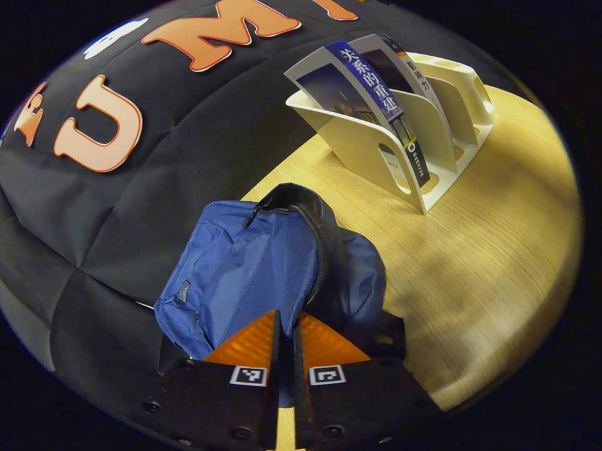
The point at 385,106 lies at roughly 16.1cm from the camera.
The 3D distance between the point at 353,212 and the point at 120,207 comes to 67.9cm.
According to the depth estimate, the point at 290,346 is 9.0cm from the camera.
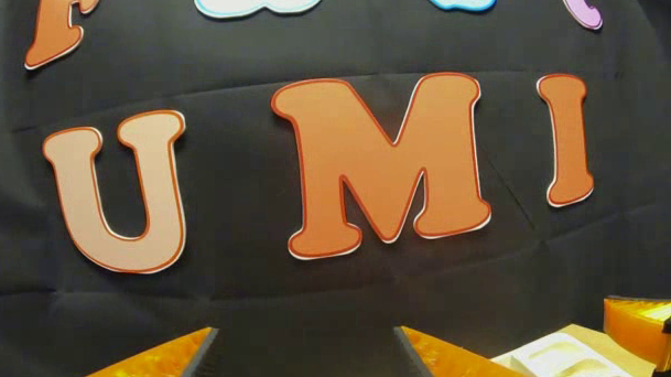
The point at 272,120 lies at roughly 55.7cm from the camera.
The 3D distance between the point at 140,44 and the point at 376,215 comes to 55.0cm.
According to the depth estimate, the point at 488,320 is 63.6cm from the camera.
